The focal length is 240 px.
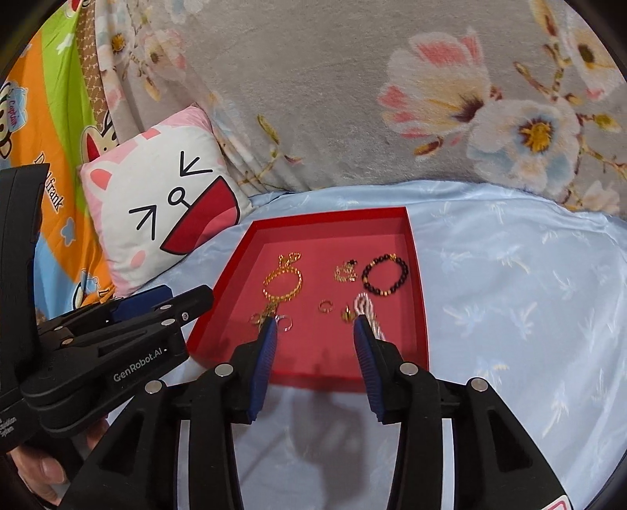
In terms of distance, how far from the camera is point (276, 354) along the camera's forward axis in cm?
25.7

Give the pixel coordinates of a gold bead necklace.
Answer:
(282, 284)

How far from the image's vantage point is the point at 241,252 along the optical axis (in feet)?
1.146

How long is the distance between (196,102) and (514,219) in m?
0.705

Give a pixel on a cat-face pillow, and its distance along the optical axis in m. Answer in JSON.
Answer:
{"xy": [164, 219], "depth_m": 0.395}

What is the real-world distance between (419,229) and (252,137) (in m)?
0.370

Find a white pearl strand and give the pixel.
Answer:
[366,306]

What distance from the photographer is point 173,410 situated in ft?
0.201

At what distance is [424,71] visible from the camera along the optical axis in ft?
0.757

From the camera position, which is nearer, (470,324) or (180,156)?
(470,324)

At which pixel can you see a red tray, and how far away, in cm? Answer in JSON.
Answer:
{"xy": [329, 221], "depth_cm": 36.2}

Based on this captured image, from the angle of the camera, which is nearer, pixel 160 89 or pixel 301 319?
pixel 301 319

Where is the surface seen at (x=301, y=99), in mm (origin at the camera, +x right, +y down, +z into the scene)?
(-23, -276, 340)

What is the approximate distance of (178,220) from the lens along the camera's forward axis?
0.410 meters

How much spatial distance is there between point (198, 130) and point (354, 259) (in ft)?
1.466

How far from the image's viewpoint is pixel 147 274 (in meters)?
0.406

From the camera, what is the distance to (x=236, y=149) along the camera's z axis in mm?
488

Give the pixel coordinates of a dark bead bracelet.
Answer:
(385, 274)

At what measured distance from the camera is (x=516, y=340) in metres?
0.186

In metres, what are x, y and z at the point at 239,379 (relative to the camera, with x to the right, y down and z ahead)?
(-0.026, 0.041, 0.076)

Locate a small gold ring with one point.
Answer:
[325, 306]

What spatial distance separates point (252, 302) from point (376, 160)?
317 millimetres

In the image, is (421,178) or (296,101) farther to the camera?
(421,178)
